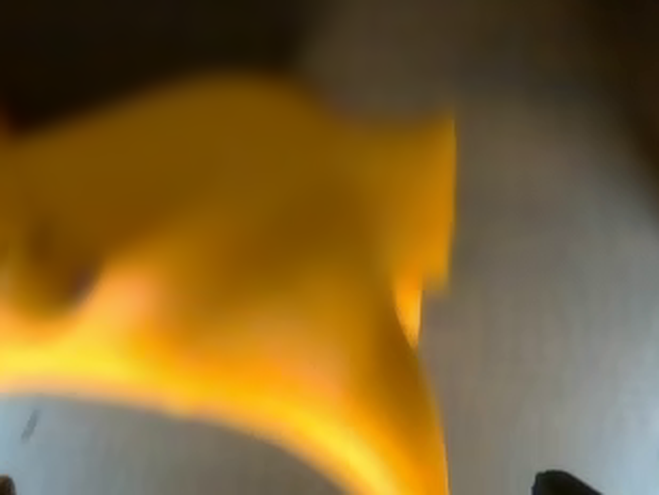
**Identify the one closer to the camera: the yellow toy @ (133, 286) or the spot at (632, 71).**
yellow toy @ (133, 286)

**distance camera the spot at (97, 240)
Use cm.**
10.4

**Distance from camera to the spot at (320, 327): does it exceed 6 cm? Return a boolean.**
true

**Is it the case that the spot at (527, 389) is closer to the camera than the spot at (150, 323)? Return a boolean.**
false

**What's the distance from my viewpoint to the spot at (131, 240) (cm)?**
10.3

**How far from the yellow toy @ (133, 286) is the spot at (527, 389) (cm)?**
10.5

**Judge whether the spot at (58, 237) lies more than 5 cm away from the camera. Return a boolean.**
true

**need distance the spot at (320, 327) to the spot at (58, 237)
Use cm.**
4.2

